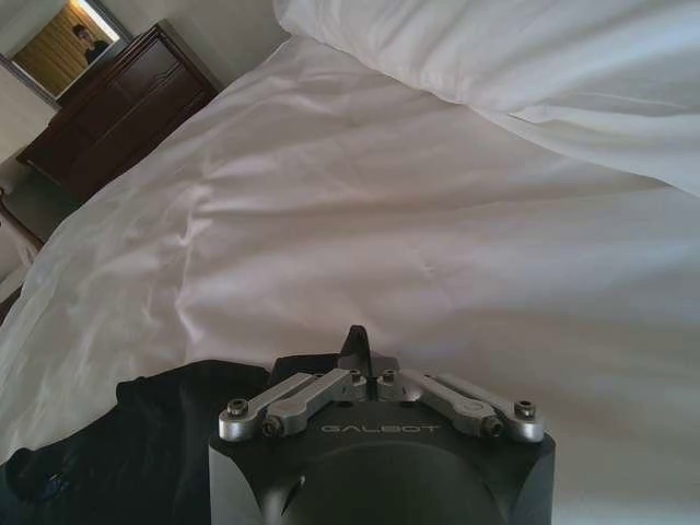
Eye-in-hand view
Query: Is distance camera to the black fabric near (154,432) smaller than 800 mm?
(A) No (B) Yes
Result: (B)
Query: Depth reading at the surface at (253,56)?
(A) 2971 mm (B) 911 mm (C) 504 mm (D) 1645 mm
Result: (A)
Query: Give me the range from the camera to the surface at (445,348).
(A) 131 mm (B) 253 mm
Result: (B)
